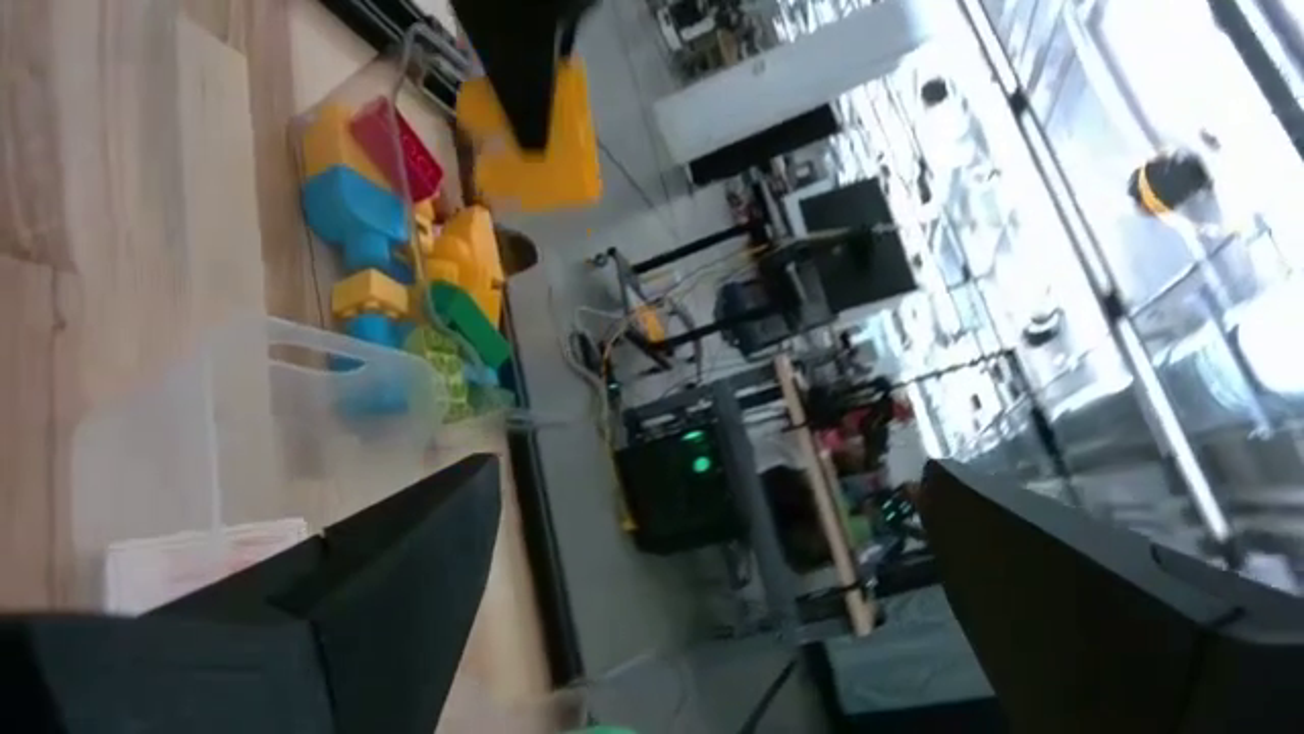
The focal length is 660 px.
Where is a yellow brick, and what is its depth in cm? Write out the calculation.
Position in the image: (369, 292)
Edges: (333, 293), (408, 293)
Size in pixels = 408 - 333 = 75 px
True size ≈ 4.4 cm
Depth = focal length · true size / size in pixels = 660 · 4.4 / 75 = 38.7 cm
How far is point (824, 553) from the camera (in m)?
3.213
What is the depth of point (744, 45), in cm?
455.6
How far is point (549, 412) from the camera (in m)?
2.666
